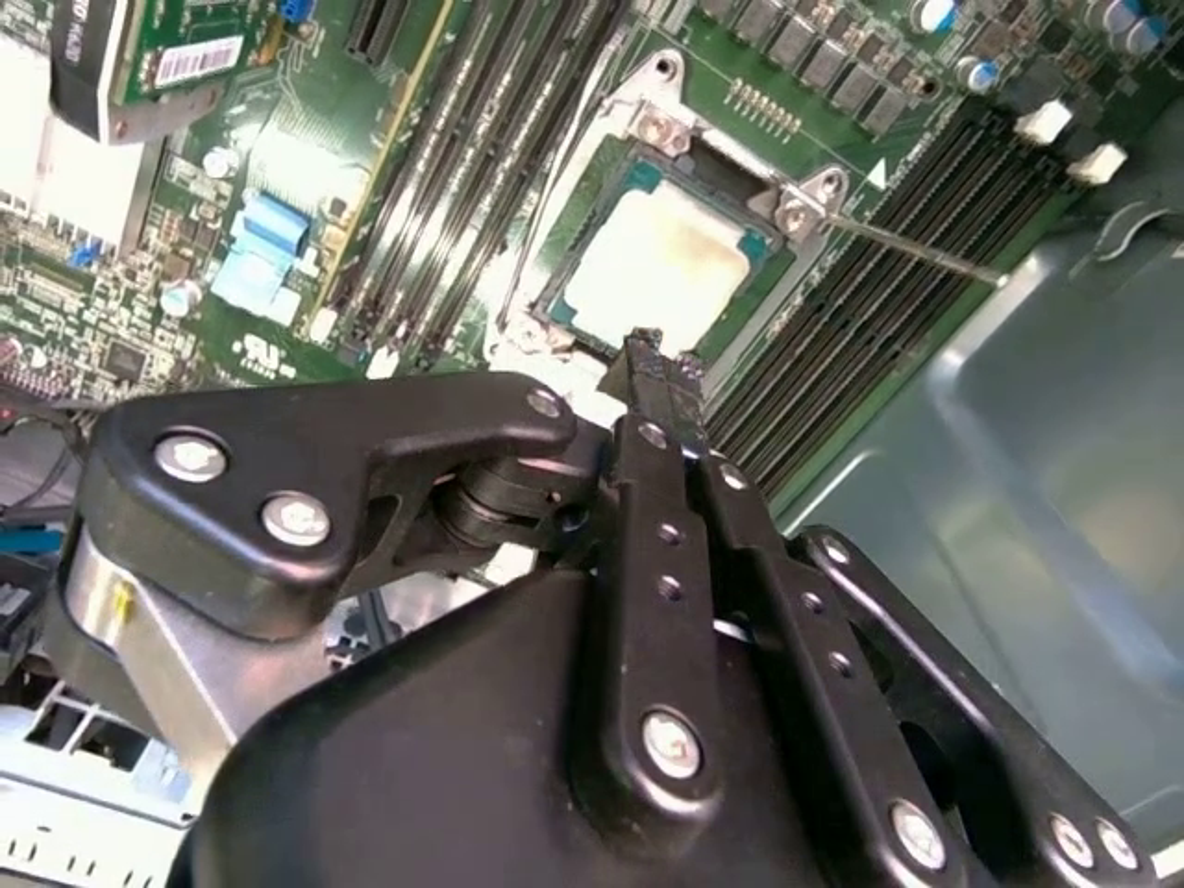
camera-to-cpu distance (centimeters) ... 21
breadth of the cpu (centimeters) ... 4
distance the cpu at [657, 259] to the thin locking lever rod at [914, 248] (centimeters) ... 7
